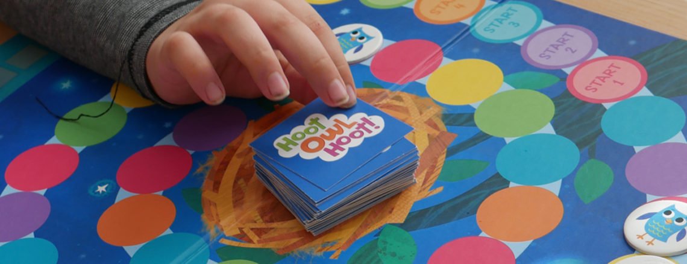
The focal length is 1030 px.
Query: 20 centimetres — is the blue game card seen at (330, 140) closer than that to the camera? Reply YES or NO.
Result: NO
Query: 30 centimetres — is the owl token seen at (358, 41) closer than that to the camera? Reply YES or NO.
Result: NO
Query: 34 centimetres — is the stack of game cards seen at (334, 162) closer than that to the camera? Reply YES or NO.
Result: NO
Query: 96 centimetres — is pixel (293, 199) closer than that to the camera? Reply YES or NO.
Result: YES
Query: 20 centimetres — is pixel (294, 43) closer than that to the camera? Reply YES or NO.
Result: NO
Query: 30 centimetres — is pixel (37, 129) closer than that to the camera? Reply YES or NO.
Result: NO
